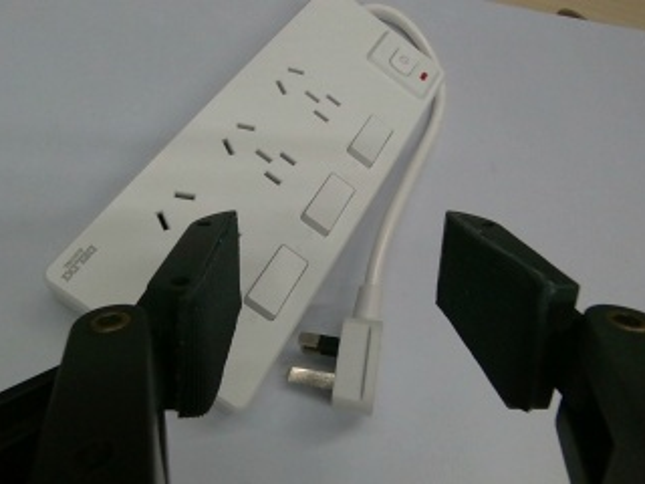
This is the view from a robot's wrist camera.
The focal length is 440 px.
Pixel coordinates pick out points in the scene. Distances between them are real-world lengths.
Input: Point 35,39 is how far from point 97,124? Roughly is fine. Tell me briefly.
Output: As the crow flies, point 97,124 to point 35,39 is 2 inches.
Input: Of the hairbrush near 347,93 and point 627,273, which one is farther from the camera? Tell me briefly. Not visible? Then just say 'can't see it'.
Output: can't see it
